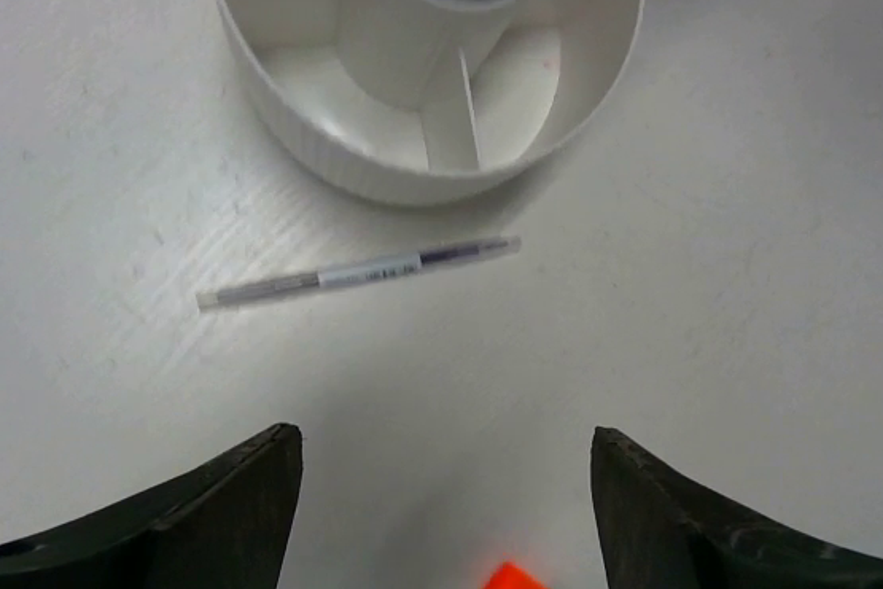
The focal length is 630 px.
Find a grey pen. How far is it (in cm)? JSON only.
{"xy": [390, 268], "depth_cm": 29.7}
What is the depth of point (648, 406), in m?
0.342
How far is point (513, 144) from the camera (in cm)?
28.4
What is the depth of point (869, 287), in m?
0.373
